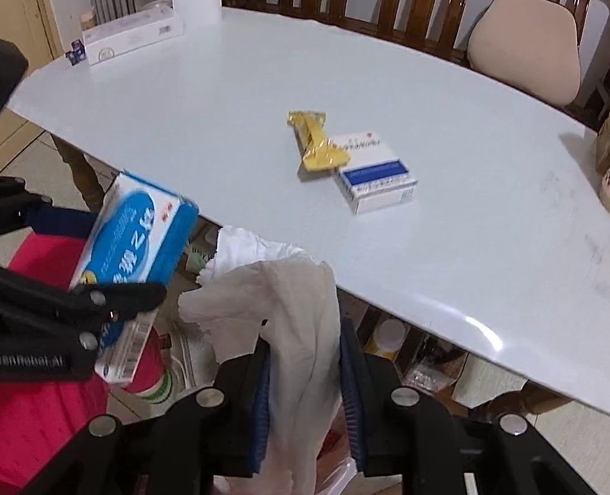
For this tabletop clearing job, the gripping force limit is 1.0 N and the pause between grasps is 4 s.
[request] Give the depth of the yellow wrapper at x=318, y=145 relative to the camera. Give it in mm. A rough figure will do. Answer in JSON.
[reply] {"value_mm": 290}
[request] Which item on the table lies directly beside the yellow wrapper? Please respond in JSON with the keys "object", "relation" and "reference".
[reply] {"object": "small white and blue box", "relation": "next to", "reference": "yellow wrapper"}
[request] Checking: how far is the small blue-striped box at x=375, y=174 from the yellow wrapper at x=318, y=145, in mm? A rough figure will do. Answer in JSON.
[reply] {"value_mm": 56}
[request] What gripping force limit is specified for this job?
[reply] 1.0 N
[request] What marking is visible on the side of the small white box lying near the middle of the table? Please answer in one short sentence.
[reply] The box bears a blue stripe along its side.
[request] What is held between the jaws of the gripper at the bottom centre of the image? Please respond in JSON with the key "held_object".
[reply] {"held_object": "crumpled white tissue-like material"}
